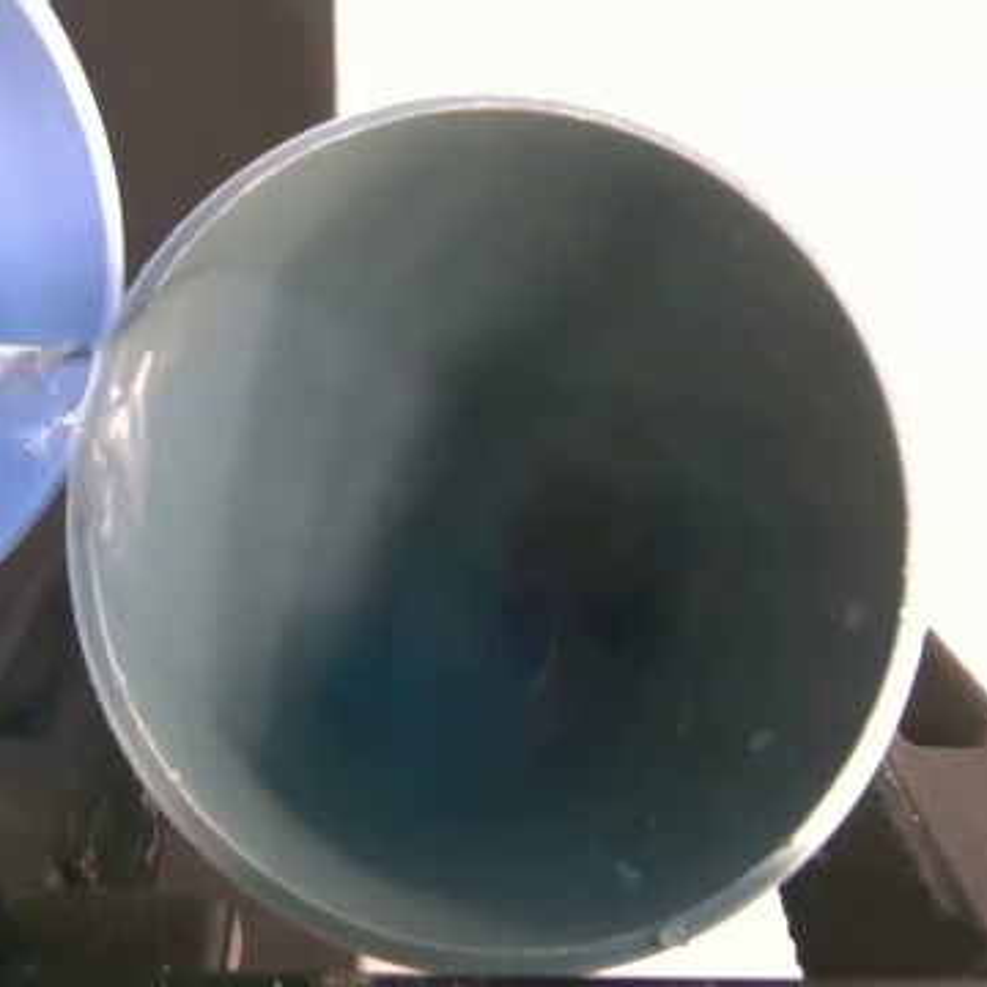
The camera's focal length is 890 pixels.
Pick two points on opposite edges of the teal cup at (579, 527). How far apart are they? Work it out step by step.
Real size ≈ 6.7 cm
Edges: (76, 591), (903, 486)
Size in the image = √((903 - 76)² + (591 - 486)²) = 834 px
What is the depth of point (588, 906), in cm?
7.2
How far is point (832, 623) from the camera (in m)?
0.080
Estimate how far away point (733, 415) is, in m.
0.093
